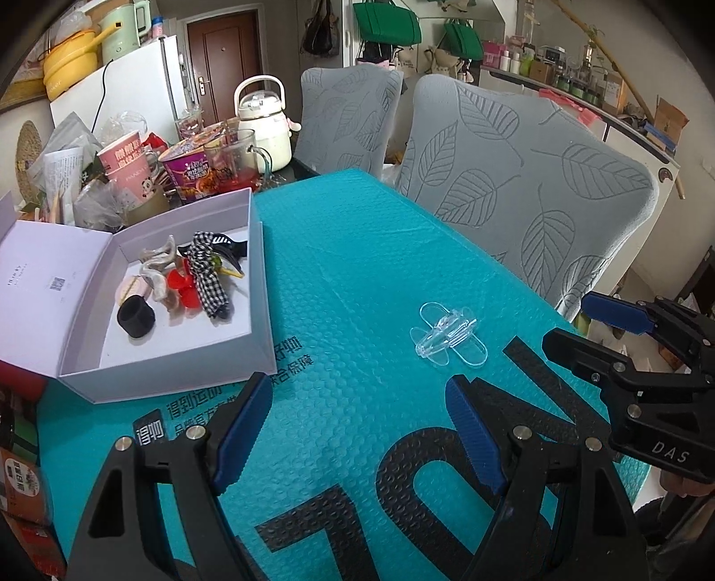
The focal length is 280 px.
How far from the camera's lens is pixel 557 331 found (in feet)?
0.368

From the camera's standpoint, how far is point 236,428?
0.076m

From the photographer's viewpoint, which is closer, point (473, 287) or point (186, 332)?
point (186, 332)

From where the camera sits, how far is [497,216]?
1.239 ft

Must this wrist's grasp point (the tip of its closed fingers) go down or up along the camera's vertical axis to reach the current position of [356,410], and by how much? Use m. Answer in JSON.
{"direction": "down", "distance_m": 0.044}

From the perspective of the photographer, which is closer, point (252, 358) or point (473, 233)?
point (252, 358)

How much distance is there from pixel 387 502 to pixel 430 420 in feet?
0.223

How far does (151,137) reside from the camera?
50.0 centimetres

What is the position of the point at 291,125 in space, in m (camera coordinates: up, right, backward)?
(0.342, -0.124, -0.439)

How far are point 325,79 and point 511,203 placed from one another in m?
0.701

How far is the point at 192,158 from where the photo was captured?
351 mm

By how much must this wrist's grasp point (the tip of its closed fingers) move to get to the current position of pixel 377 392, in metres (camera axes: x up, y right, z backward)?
(-0.033, 0.017, -0.070)

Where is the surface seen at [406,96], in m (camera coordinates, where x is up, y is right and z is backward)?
(1.539, 0.380, -1.604)

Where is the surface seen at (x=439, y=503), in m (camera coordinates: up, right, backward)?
(-0.137, 0.057, -0.144)

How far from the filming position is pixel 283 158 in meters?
0.461

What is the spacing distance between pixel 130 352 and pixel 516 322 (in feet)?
1.294

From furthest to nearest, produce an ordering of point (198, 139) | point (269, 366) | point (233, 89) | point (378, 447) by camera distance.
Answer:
point (233, 89), point (198, 139), point (269, 366), point (378, 447)

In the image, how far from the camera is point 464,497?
0.145 meters

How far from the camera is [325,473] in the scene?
0.161 m

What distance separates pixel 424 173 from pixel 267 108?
0.304m

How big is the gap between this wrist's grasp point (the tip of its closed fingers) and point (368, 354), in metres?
0.092

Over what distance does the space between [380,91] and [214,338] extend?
62.4 centimetres

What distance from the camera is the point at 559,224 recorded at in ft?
1.011

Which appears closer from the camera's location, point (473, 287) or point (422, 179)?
point (473, 287)

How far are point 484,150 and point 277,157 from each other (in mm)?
367

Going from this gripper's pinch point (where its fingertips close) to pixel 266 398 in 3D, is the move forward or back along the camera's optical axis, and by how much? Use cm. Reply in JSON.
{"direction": "back", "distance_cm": 2.4}

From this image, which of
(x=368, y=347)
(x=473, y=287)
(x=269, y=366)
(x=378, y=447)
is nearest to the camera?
(x=378, y=447)
